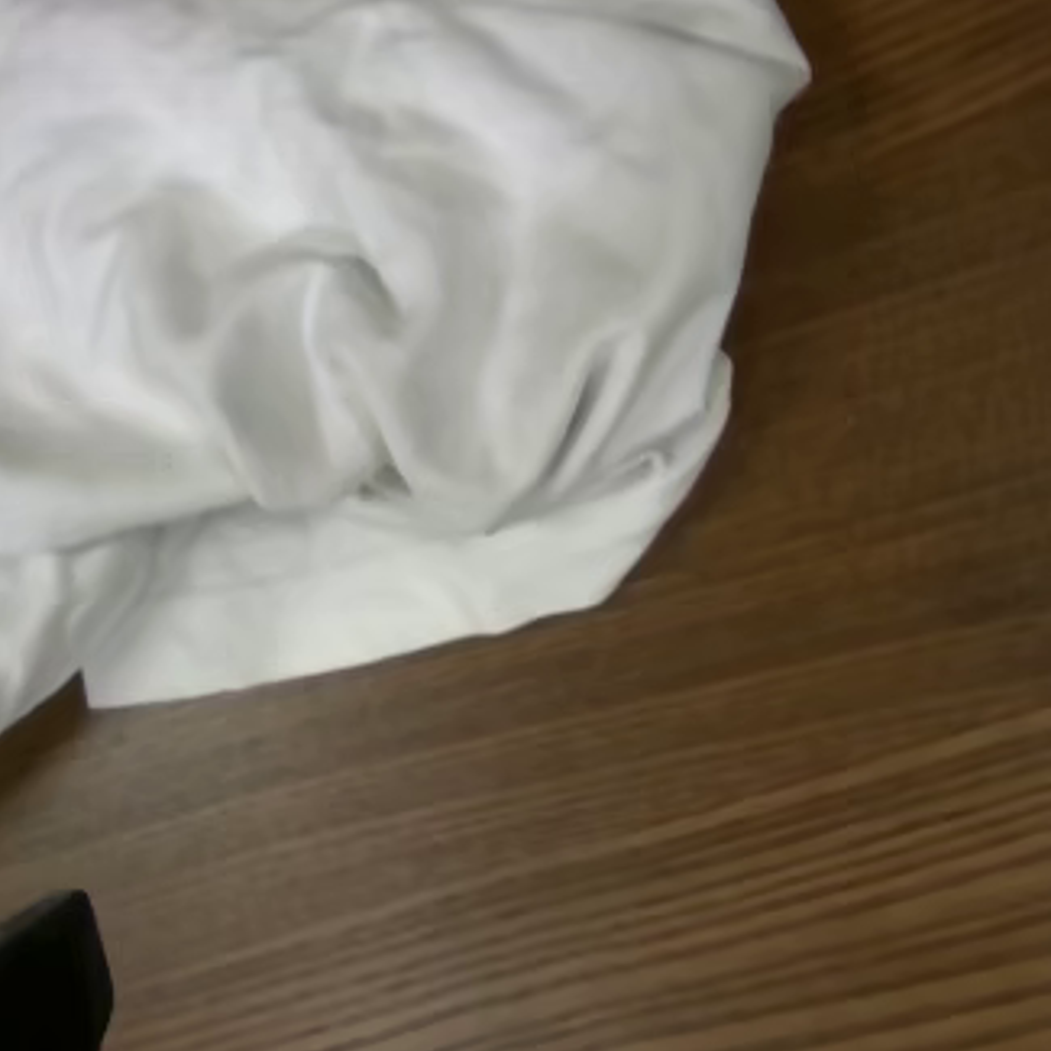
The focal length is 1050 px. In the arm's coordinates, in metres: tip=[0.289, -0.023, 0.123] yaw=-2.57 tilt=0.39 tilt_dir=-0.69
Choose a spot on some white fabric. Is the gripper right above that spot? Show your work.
White fabric: at (169, 302)
Going straight down, the gripper lands at: (710, 685)
Error right in the picture: about -0.114 m
Error up in the picture: about 0.081 m
Picture right, in the arm's axes = (cos(yaw), sin(yaw)) = (cos(-2.57), sin(-2.57)) = (-0.841, -0.541)
Picture up, in the arm's axes = (-sin(yaw), cos(yaw)) = (0.541, -0.841)
Move = error right * picture right + error up * picture up = -0.114 * (-0.841, -0.541) + 0.081 * (0.541, -0.841) = (0.140, -0.006) m
New position = tip + move = (0.289, -0.023) + (0.140, -0.006) = (0.429, -0.029) m
Length of the move = sqrt(0.140^2 + (-0.006)^2) = 0.140 m
Lined up (within 0.02 m)? 0.140 >= 0.02, so no
